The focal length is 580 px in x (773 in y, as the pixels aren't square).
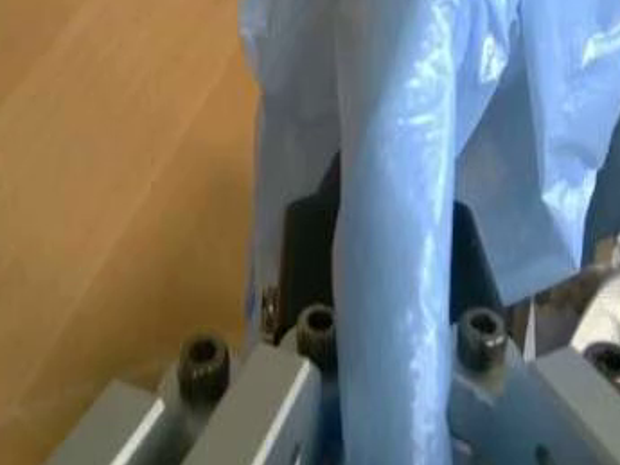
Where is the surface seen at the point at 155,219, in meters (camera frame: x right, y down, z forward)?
(-0.130, -0.008, 0.500)

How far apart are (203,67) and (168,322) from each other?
197 mm

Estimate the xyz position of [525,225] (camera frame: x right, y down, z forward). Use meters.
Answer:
(0.052, -0.001, 0.138)

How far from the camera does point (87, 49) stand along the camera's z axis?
21.80 inches

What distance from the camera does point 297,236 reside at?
117mm

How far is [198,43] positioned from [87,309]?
0.223 metres

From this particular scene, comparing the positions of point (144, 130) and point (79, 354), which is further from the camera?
point (144, 130)

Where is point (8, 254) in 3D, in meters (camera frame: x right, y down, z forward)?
(-0.242, 0.013, 0.475)

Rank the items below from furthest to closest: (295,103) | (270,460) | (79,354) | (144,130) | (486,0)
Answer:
(144,130) > (79,354) > (295,103) > (486,0) > (270,460)

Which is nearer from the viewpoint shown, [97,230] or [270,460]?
[270,460]

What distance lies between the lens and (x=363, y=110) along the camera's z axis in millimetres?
90

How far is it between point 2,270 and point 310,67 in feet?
1.378

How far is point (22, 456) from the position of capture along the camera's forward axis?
0.424 meters

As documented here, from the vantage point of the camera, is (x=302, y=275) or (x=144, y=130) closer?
(x=302, y=275)

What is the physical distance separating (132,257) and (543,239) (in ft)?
1.317

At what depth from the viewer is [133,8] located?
1.898 ft

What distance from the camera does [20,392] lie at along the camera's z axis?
1.439ft

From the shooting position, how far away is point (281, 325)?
0.105 metres

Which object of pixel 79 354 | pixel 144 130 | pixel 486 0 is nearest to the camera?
pixel 486 0

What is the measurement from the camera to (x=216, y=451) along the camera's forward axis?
0.076m

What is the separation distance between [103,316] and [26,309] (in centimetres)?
5.9

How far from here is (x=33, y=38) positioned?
1.807 ft
